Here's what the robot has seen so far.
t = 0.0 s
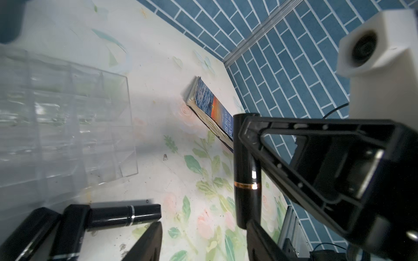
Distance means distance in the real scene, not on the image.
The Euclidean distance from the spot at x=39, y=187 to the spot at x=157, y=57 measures 0.31 m.
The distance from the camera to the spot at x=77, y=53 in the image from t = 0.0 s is 0.20 m.
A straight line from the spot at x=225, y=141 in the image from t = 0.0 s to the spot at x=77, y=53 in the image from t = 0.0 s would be 0.33 m long.
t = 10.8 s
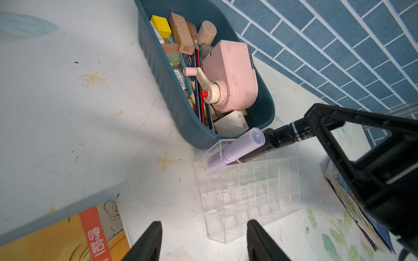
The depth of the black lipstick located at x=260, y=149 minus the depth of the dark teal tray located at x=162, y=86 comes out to -0.05 m.
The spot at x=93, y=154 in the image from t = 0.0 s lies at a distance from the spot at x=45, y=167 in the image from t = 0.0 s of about 0.04 m.
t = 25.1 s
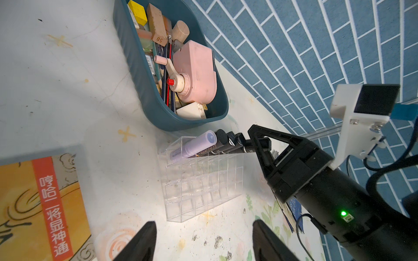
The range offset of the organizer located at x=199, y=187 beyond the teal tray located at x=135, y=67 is 0.05 m.
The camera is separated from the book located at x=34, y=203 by 0.12 m.
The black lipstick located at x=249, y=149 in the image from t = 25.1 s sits 0.21 m from the camera.
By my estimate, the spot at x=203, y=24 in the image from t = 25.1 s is 0.40 m from the camera.
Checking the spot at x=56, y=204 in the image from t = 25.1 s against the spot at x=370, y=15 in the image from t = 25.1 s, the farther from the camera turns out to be the spot at x=370, y=15 in the image from t = 25.1 s.
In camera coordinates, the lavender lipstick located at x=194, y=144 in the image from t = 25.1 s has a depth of 0.17 m.
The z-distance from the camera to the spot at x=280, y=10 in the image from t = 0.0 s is 0.59 m.
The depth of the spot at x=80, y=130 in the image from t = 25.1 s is 0.17 m.
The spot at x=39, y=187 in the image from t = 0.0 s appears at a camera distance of 0.13 m.
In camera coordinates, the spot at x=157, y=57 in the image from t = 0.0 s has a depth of 0.34 m.
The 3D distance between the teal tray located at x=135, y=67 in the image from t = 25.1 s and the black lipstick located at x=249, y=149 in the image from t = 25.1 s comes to 0.20 m.
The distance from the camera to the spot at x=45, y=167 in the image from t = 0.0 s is 0.14 m.
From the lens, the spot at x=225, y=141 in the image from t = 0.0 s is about 0.41 m away.
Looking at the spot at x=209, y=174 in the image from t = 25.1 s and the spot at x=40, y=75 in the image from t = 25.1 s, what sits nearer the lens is the spot at x=40, y=75 in the image from t = 25.1 s.
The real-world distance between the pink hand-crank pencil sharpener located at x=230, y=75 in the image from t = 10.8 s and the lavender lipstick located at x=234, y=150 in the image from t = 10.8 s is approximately 0.10 m.
